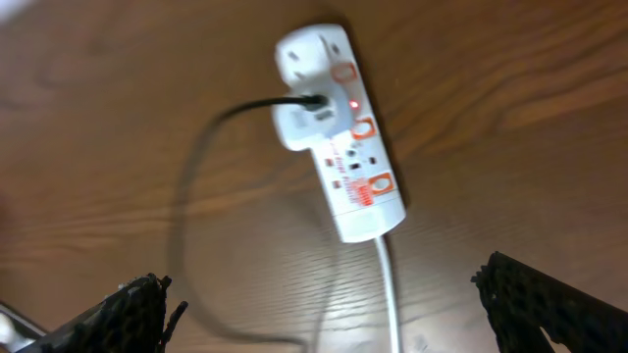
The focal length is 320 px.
**Tell me whether the white adapter located at (339,132) is left or right of the end effector.**
Right.

**how far is the white adapter located at (339,132) in front of gripper along the direction its pointing**
Approximately 19.4 cm.

